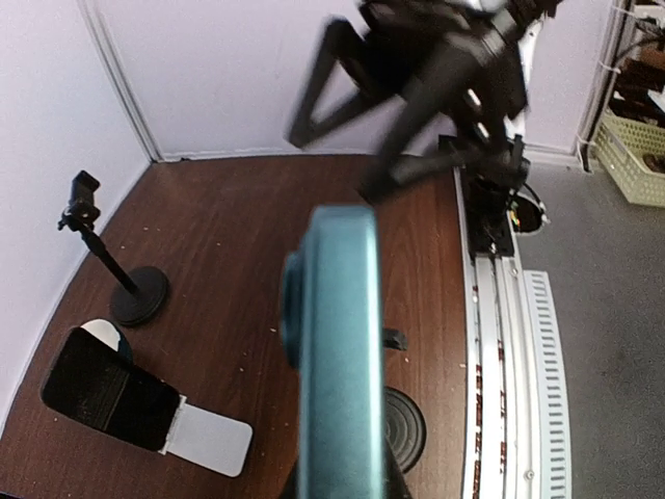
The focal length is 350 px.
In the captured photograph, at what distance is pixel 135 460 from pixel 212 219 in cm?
41.6

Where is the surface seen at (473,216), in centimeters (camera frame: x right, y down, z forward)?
(20.7, -6.8, 51.9)

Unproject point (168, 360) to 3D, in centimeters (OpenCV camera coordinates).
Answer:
(-23.9, 13.9, 43.1)

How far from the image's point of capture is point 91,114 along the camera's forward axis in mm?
585

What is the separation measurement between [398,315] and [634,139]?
2.322ft

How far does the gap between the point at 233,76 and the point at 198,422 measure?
639 mm

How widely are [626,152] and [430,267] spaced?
46.1 centimetres

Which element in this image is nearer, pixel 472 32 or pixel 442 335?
pixel 472 32

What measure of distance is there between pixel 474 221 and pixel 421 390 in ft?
0.897

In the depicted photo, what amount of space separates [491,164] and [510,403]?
300mm

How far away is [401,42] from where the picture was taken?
0.490 feet

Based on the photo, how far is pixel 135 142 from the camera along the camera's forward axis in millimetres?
737

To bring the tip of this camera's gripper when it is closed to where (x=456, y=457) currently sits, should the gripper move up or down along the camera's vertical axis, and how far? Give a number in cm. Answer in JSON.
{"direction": "down", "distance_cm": 16.0}

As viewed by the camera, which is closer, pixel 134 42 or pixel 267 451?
pixel 267 451

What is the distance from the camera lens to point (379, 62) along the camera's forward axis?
0.190 metres

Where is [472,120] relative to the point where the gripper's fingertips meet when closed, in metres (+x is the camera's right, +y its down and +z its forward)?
(0.057, -0.115, 0.046)

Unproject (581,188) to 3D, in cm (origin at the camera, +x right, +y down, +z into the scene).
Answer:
(45.8, -13.6, 55.0)

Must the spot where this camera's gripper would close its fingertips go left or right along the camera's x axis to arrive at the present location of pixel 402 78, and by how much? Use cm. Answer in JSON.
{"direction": "right", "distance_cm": 3.8}

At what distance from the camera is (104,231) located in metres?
0.625

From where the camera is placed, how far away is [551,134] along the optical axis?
607 mm

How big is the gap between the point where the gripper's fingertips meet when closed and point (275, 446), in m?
0.311

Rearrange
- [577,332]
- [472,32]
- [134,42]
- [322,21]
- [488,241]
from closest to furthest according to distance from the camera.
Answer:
[472,32] → [577,332] → [488,241] → [322,21] → [134,42]

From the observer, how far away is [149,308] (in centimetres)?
47.0

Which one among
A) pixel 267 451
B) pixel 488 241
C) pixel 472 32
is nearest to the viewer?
pixel 472 32

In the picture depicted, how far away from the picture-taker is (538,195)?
54.8cm

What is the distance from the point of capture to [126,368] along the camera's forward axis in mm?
261

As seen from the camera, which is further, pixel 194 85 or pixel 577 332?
pixel 194 85
